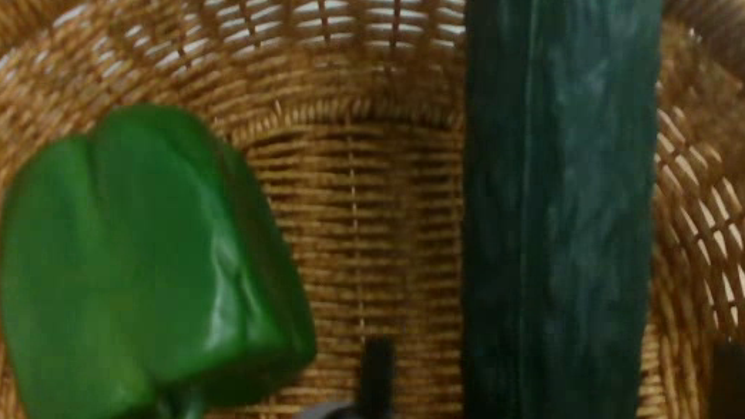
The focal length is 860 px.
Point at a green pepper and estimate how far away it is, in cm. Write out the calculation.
Pixel: (141, 278)
Opposite edges: (6, 347), (276, 226)
Size in pixels = √((276 − 6)² + (347 − 226)²) = 296 px
True size ≈ 7.2 cm
Depth = focal length × true size ÷ size in pixels = 860 × 7.2 ÷ 296 = 20.9 cm
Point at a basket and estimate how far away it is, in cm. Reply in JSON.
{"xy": [349, 19], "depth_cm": 25.8}
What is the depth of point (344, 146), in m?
0.266
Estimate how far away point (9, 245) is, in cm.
20.6
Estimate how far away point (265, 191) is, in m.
0.264
